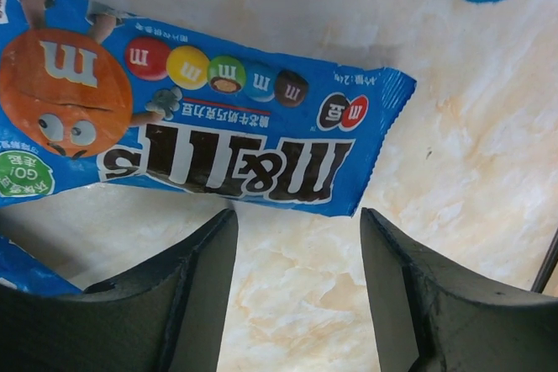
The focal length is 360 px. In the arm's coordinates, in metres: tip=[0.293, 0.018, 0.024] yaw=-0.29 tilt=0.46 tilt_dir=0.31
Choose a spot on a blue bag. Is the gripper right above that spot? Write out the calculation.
Blue bag: at (90, 94)
Spot straight below the gripper: (287, 200)
Offset right in the image ≈ -0.057 m
Offset up in the image ≈ 0.065 m
Image right, in the arm's axes = (cos(yaw), sin(yaw)) = (cos(-0.29), sin(-0.29)) = (0.958, -0.286)
Image up, in the arm's axes = (-sin(yaw), cos(yaw)) = (0.286, 0.958)
Move = offset right × image right + offset up × image up = -0.057 × (0.958, -0.286) + 0.065 × (0.286, 0.958) = (-0.036, 0.079) m
Target = tip + move = (0.293, 0.018) + (-0.036, 0.079) = (0.257, 0.097) m
Distance to move = √((-0.036)² + 0.079²) = 0.087 m
Lined up (within 0.02 m)? 0.087 ≥ 0.02, so no
